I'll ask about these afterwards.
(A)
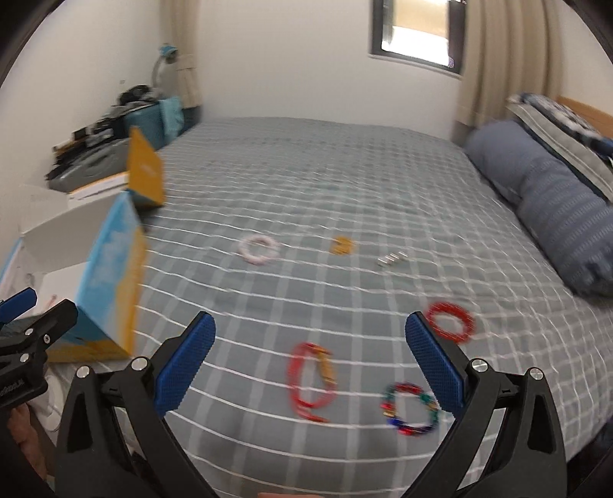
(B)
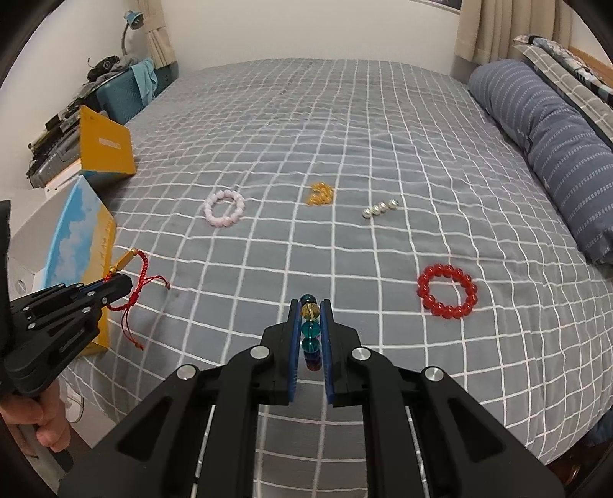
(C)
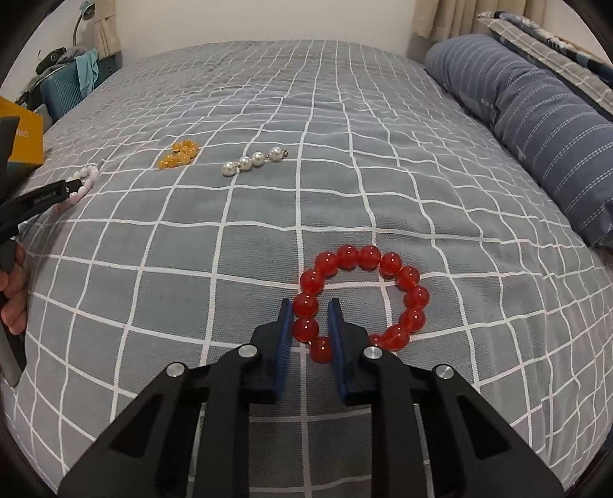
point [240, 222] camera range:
14.4 centimetres
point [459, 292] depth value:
12.9 centimetres
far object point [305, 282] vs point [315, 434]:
point [305, 282]
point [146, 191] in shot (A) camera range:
37.1 centimetres
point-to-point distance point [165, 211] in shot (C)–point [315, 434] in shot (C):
16.5 centimetres
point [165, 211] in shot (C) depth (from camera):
14.4 centimetres
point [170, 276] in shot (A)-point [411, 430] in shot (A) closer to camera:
point [411, 430] in shot (A)
